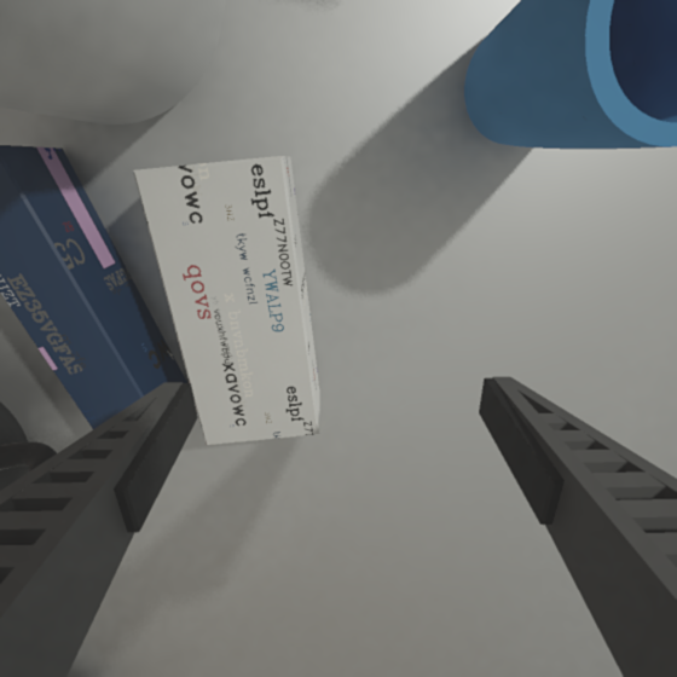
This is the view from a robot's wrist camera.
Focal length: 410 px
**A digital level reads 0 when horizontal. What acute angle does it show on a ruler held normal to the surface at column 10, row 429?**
Around 5°

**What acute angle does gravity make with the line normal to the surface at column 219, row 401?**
Around 0°

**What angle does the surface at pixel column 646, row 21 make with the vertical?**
Around 2°

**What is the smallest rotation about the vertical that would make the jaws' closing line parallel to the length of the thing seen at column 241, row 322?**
Around 86°

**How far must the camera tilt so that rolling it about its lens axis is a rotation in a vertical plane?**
Around 67°

